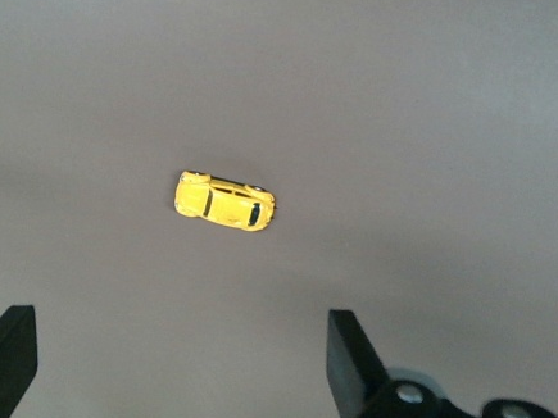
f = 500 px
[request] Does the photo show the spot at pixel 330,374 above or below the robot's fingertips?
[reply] below
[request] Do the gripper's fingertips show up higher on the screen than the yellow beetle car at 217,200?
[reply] no
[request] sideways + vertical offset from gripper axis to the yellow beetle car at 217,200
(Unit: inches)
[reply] 0.5 in right and 1.7 in down
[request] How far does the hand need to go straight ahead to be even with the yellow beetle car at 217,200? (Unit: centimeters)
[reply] ~34.4 cm
